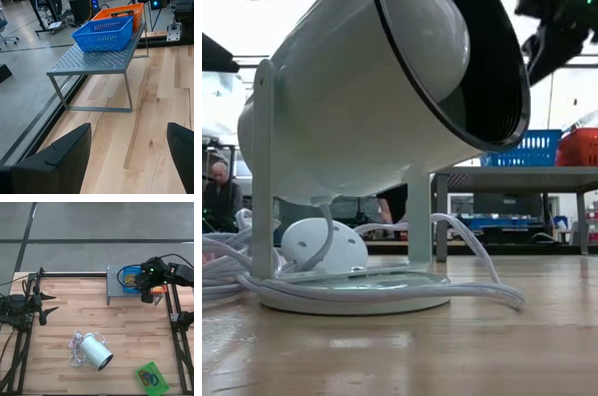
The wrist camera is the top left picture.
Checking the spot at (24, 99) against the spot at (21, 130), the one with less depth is the spot at (21, 130).
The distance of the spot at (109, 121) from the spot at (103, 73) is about 0.4 ft.
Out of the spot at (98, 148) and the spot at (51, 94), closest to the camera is the spot at (98, 148).
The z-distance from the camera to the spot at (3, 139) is 6.2 ft.
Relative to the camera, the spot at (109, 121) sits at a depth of 1.5 ft.
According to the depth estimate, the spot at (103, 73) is 1.3 ft from the camera.
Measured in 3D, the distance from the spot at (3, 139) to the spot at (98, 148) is 5.9 ft.
